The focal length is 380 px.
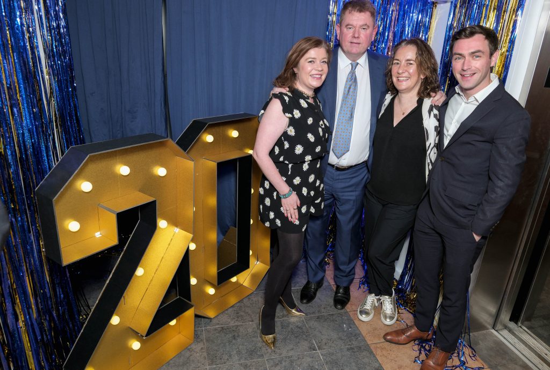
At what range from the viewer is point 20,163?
57.2 inches

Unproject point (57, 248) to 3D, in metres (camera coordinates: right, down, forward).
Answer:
(-0.81, 0.23, 1.41)

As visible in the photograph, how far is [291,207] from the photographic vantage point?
192 centimetres

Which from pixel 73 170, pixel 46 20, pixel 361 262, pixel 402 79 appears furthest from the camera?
pixel 361 262

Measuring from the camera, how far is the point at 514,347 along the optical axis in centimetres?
225

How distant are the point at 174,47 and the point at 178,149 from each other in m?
0.82

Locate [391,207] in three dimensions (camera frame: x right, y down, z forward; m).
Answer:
(0.66, 0.13, 2.13)

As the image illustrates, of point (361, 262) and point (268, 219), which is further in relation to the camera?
point (361, 262)

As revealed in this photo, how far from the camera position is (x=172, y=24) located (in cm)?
221

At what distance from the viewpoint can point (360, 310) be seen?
2.45 meters

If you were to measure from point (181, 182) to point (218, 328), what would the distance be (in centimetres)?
96

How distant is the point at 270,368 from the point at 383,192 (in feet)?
3.70

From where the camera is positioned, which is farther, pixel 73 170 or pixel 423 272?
pixel 423 272

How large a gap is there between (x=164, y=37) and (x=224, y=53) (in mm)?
375

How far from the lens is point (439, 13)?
2529 millimetres

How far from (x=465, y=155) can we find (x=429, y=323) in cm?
104

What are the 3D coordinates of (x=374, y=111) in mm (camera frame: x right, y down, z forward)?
(572, -421, 2182)

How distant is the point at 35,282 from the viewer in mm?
1595

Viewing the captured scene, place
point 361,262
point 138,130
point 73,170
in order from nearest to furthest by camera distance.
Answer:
point 73,170
point 138,130
point 361,262

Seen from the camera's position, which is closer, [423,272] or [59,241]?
[59,241]

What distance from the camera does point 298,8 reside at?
244 cm

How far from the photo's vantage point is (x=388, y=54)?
2695mm

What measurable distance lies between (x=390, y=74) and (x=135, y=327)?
1877 millimetres
